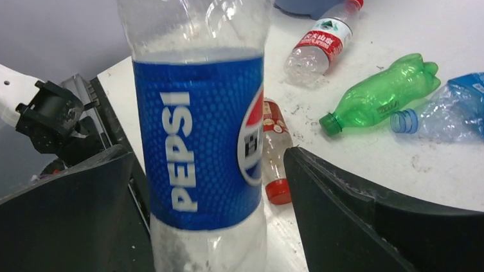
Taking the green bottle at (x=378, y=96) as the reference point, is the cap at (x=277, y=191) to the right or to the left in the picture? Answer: left
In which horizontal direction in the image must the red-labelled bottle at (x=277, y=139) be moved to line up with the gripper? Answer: left
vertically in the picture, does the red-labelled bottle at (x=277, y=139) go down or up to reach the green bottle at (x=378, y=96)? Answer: up
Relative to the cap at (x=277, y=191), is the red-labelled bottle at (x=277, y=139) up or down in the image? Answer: up
